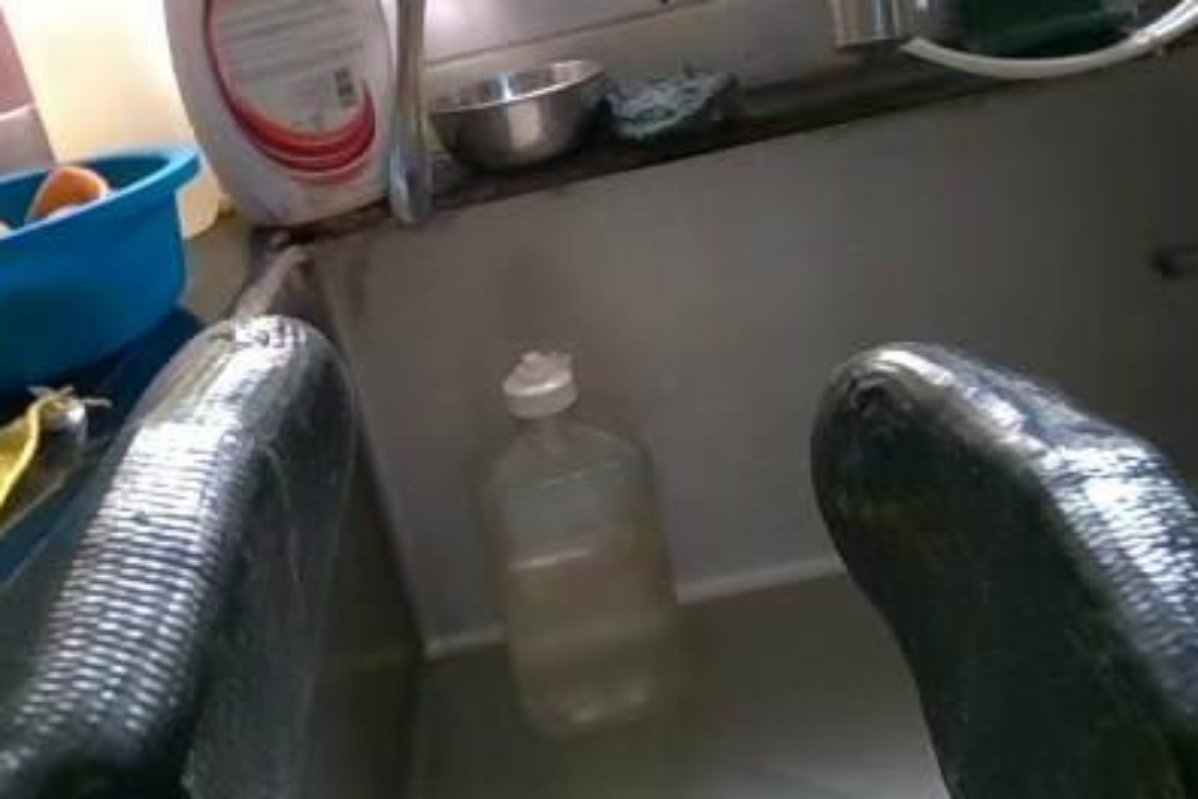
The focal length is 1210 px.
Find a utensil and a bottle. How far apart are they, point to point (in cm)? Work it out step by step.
Utensil: pixel (512, 119), depth: about 52.8 cm
Bottle: pixel (573, 494), depth: about 51.1 cm
Difference across the image: about 16.3 cm
Depth difference = 52.8 - 51.1 = 1.7 cm
Straight-line distance = sqrt(difference across the image^2 + depth difference^2) = sqrt(16.3^2 + 1.7^2) = 16.4 cm
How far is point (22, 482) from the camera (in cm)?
32.3
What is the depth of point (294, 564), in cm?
8.0
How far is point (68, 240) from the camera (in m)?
0.38
